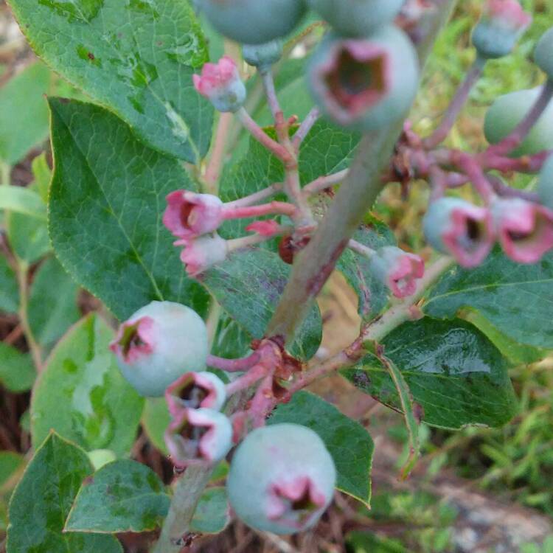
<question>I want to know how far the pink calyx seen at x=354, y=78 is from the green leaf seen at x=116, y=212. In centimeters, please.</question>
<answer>around 7.4 centimeters</answer>
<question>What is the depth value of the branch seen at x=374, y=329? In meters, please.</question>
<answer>around 0.158 meters</answer>
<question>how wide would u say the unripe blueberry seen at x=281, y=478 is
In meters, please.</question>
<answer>around 0.012 meters</answer>
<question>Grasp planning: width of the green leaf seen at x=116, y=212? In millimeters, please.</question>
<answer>around 23 millimeters</answer>
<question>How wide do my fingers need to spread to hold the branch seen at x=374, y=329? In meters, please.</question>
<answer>around 0.003 meters</answer>
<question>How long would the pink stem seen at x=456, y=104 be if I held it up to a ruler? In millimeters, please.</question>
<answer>around 11 millimeters</answer>
